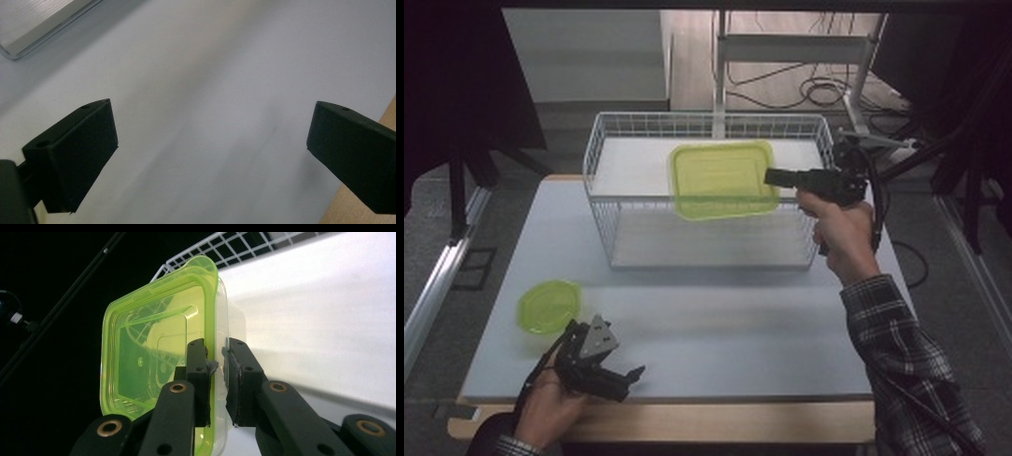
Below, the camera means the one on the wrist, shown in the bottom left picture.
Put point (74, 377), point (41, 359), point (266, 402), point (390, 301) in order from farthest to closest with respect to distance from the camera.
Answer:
1. point (74, 377)
2. point (41, 359)
3. point (390, 301)
4. point (266, 402)

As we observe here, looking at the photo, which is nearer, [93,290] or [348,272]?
[348,272]

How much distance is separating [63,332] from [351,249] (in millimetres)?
1155

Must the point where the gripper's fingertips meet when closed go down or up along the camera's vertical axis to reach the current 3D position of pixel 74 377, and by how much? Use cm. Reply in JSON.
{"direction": "down", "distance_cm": 16.9}

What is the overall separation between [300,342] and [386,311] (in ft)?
0.163

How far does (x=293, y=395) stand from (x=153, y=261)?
4.230 ft

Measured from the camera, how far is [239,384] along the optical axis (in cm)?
7.8

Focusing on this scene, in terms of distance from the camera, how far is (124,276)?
3.732ft

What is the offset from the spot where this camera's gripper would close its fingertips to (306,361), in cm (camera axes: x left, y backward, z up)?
(-6.5, -2.4, -0.5)

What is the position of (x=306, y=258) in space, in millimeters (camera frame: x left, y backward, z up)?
(-102, -189, 80)

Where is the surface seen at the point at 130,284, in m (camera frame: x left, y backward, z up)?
(0.386, -1.162, 0.339)

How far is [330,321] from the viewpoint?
0.139 meters

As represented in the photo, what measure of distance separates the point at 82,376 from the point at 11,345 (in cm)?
32.8

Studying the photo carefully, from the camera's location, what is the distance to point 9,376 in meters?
0.904

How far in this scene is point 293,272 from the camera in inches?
7.54

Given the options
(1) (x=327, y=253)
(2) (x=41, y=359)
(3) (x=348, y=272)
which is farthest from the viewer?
(2) (x=41, y=359)

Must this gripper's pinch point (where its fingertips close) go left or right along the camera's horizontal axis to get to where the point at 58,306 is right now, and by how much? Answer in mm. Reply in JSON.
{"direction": "left", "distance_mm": 683}

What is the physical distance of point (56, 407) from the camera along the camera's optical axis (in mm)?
1031

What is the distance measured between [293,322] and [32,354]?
115.4 centimetres

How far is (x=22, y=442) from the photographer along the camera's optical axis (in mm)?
972

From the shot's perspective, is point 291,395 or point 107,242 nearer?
point 291,395

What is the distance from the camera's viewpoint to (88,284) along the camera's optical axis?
1.042 meters

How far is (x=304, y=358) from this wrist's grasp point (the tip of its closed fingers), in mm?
70

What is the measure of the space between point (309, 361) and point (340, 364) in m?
0.017

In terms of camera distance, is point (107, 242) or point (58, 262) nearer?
point (58, 262)

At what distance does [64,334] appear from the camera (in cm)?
100.9

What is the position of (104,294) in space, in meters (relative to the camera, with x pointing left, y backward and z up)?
(0.503, -1.089, 0.268)
